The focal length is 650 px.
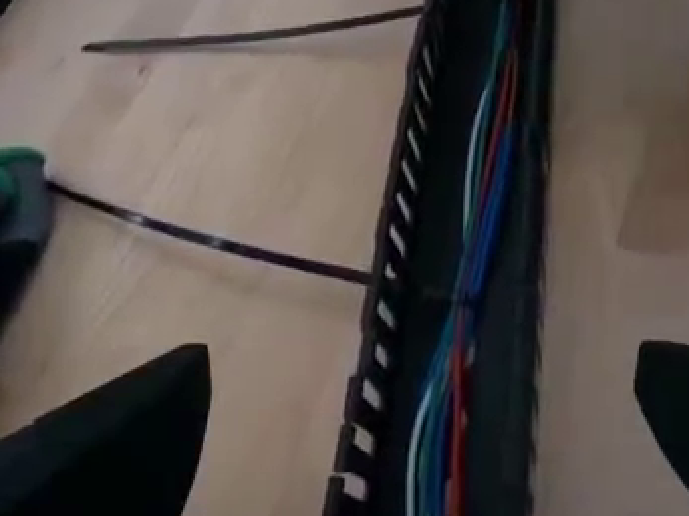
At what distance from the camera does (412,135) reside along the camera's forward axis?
0.816 ft

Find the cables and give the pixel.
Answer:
(485,241)

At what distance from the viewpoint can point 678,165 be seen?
0.744 feet

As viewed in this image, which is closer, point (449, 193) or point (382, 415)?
point (382, 415)

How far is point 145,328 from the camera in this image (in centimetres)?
27.4

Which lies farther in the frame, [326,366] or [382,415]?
[326,366]

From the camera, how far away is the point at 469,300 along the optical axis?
0.727 feet

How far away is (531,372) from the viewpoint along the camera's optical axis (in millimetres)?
206

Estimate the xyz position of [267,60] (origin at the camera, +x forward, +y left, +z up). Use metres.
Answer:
(0.334, 0.039, 0.102)

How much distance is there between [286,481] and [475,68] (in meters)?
0.182

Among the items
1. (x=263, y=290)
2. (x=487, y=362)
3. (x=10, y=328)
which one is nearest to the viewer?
(x=487, y=362)

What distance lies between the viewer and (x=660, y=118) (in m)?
0.239

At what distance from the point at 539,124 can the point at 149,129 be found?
0.198 meters

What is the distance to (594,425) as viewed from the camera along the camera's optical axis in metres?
0.194

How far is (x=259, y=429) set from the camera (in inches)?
9.19

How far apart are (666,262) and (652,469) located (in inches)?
2.72

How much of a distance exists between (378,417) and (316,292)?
0.204 ft

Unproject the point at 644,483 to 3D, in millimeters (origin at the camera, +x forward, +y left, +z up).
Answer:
(182, -87, -66)
